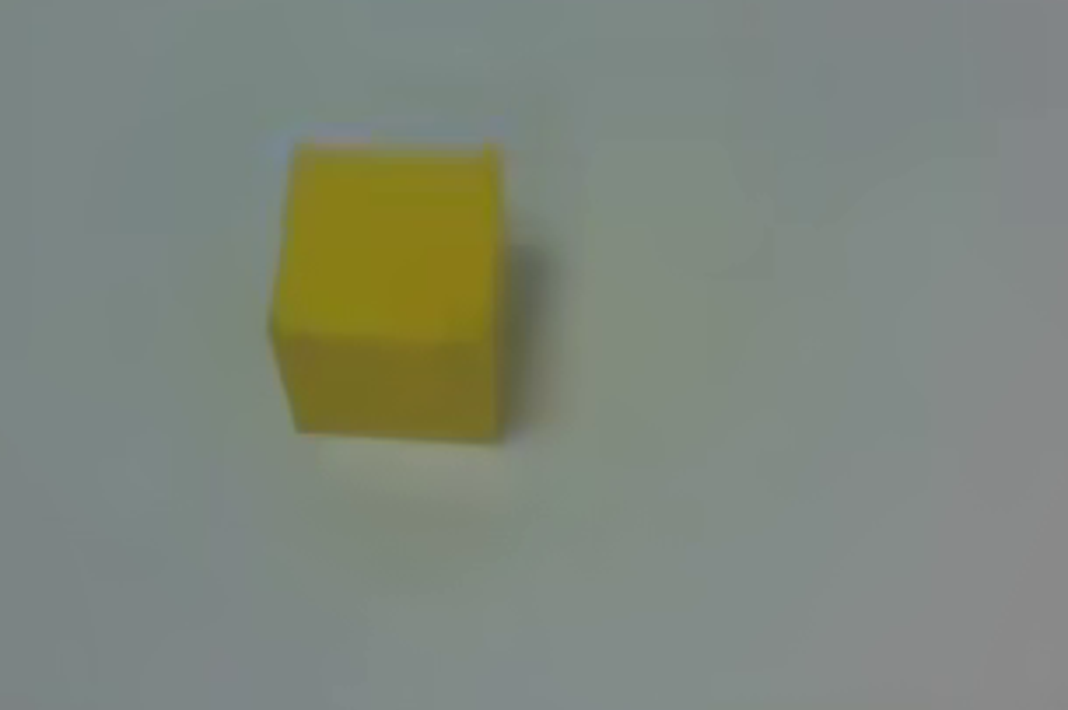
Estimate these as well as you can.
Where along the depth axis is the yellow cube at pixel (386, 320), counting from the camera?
376 mm
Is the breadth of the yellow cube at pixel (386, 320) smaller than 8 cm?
yes
